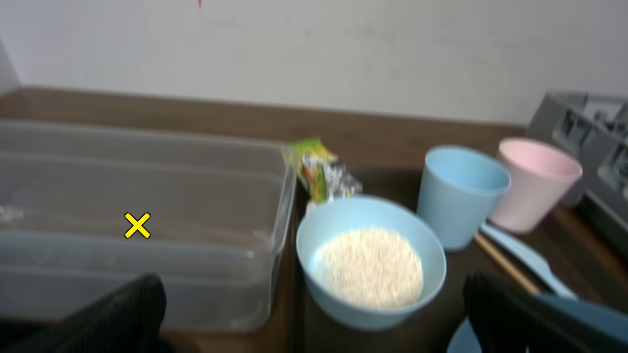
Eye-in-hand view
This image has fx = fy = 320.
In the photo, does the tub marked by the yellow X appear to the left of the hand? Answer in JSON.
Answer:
{"result": true}
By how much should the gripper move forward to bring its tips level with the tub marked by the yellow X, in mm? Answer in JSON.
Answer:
{"result_mm": 189}
